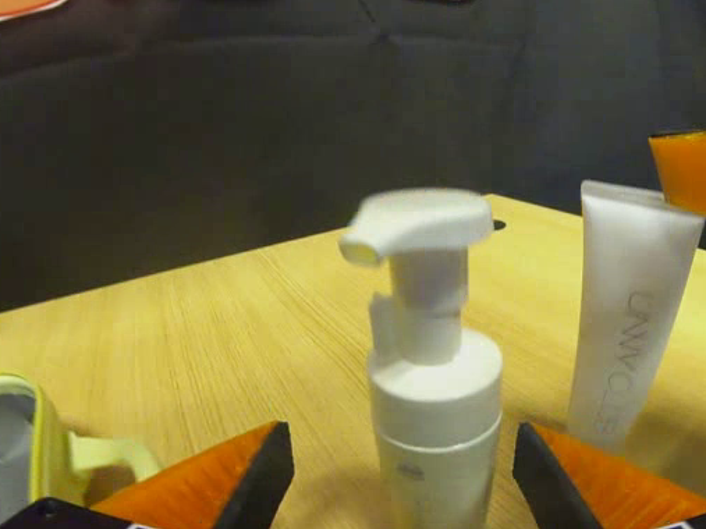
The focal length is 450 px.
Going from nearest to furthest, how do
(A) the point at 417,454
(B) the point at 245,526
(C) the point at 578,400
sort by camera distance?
(B) the point at 245,526, (A) the point at 417,454, (C) the point at 578,400

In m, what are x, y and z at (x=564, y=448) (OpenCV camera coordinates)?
(0.066, 0.069, 0.121)

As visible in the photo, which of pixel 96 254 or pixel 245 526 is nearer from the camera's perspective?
pixel 245 526

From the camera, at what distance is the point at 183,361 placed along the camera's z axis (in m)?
0.416

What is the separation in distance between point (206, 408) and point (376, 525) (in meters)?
0.186

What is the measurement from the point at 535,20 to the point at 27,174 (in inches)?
33.72

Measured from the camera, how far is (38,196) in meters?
0.451

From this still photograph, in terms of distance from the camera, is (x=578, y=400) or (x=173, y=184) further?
(x=173, y=184)

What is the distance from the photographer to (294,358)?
0.404 meters

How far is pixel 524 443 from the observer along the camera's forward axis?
5.43 inches

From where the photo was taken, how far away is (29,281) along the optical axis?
0.502 meters

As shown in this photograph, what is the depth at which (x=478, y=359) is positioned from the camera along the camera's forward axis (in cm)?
13.6

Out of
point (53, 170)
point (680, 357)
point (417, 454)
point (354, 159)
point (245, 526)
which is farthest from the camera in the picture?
point (354, 159)

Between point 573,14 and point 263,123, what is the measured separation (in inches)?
24.59

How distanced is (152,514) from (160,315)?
18.36 inches

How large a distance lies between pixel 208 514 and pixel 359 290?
0.437 m

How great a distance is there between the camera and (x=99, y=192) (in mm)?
493

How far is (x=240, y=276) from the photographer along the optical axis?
0.598m

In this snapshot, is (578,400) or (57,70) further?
(57,70)

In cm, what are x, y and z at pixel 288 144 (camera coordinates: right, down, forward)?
(-9.1, -18.7, 58.9)

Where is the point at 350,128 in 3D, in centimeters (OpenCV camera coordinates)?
(-0.7, -22.2, 61.7)

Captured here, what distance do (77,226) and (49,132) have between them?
14.3cm

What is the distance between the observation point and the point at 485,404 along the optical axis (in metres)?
0.132
